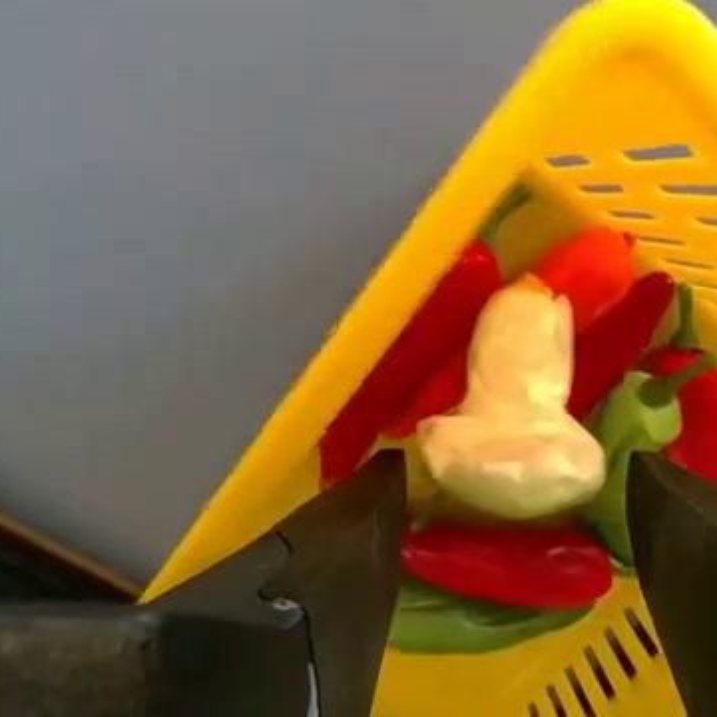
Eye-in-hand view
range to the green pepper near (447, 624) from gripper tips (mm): 32
